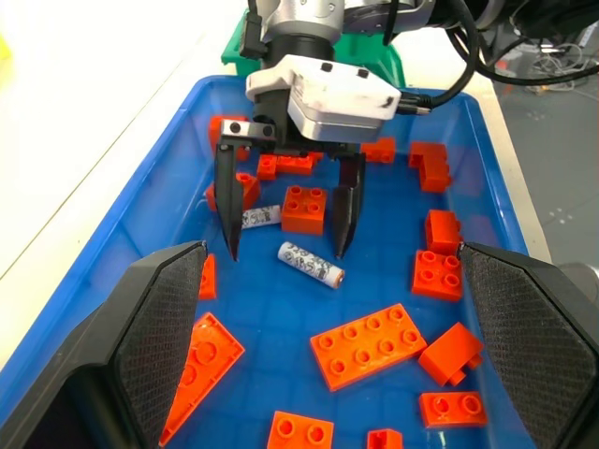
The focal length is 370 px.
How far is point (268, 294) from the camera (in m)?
0.23
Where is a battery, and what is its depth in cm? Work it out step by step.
Pixel: (292, 254)
Edge pixels: (279, 248), (341, 281)
Size in pixels = √((341 - 279)² + (281 - 248)²) = 70 px
Real size ≈ 4.6 cm
Distance = focal length · real size / size in pixels = 370 · 4.6 / 70 = 24.3 cm
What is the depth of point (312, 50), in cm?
20.8
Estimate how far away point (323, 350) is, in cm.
19.9
